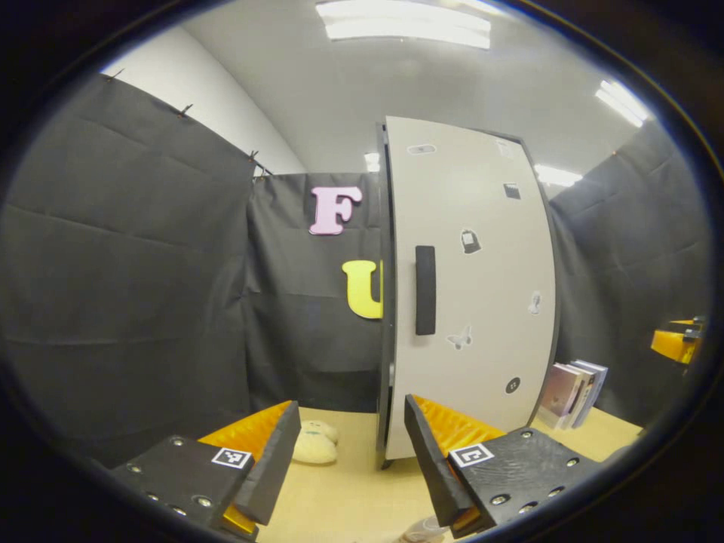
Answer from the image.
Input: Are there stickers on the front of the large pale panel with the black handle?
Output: Yes, there are several.
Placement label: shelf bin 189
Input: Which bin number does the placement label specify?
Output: The placement label specifies bin 189.
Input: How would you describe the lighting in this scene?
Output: Bright overhead artificial lighting.
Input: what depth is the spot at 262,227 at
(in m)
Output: roughly 1.28 m
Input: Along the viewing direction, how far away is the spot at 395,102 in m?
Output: roughly 2.08 m
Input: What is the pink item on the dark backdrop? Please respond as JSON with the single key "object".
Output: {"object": "letter F"}
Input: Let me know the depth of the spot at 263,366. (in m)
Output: roughly 1.08 m
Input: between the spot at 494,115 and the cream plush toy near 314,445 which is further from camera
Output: the spot at 494,115
